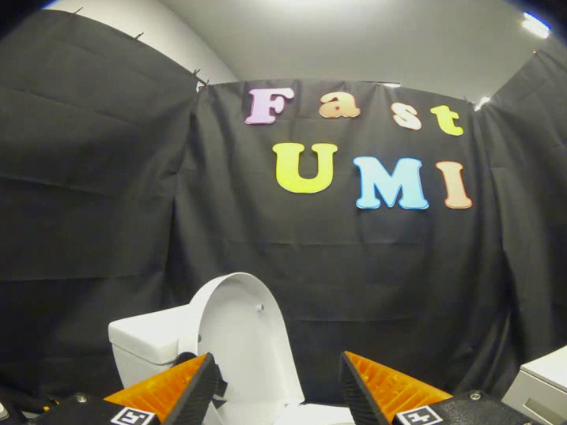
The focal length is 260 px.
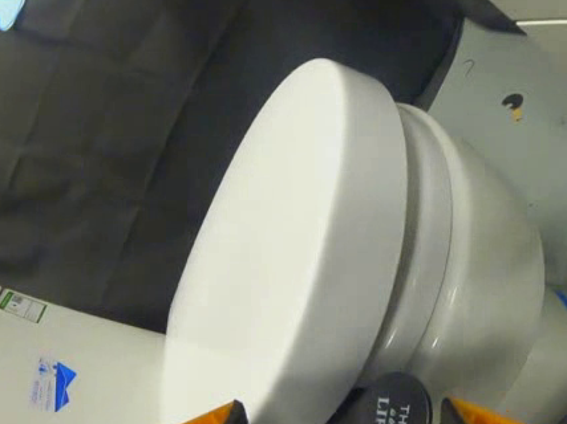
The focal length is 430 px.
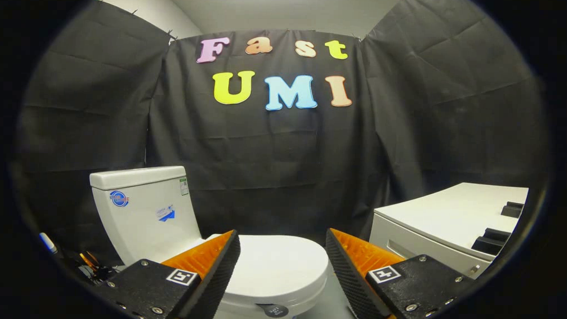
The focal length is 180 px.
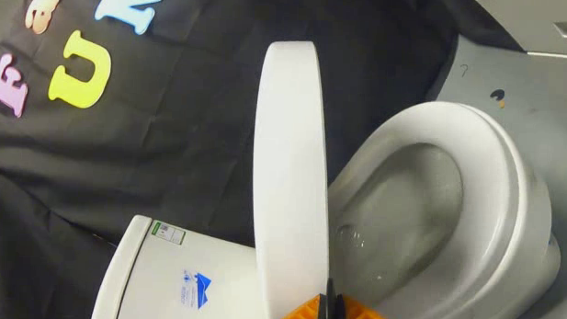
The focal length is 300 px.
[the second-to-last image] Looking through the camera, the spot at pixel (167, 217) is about forty-five centimetres away.
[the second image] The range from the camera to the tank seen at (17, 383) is forty-one centimetres.
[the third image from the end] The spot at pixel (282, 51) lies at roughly one hundred centimetres from the camera.
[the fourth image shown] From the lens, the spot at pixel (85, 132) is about one hundred one centimetres away.
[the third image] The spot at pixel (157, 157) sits one hundred three centimetres from the camera.
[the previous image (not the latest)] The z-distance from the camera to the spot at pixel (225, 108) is one hundred fourteen centimetres.
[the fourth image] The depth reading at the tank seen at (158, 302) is forty-one centimetres.
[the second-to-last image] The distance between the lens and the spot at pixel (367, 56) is one hundred nineteen centimetres.
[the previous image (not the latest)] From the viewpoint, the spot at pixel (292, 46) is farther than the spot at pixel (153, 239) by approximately eighty-nine centimetres.
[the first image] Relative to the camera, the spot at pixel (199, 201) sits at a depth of one hundred nineteen centimetres.
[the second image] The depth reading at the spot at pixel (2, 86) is ninety centimetres.
